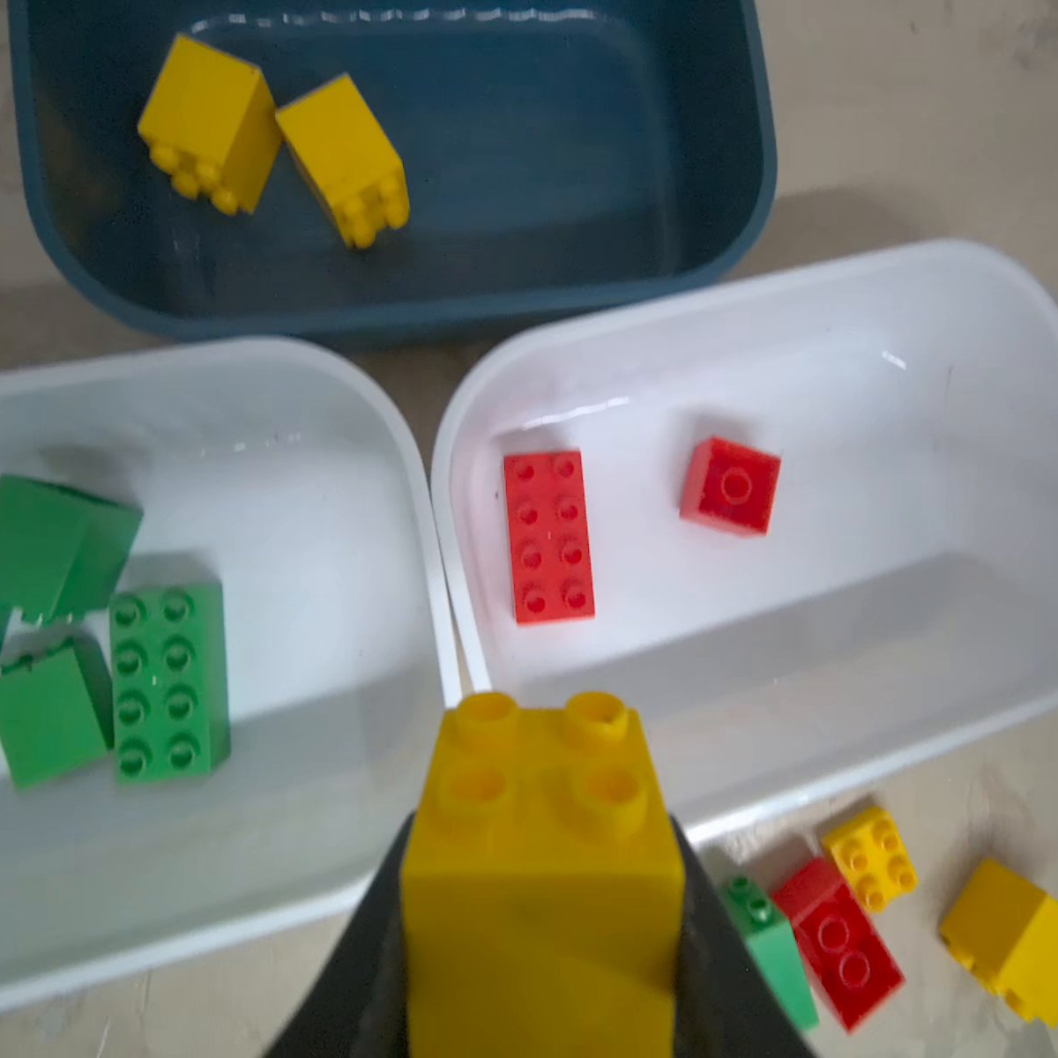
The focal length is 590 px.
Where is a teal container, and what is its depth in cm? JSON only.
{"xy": [560, 184], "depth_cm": 26.5}
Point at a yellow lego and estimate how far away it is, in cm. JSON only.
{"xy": [541, 861], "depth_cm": 6.7}
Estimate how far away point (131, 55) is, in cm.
22.5
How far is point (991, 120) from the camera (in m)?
0.303
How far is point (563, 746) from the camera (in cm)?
8.4
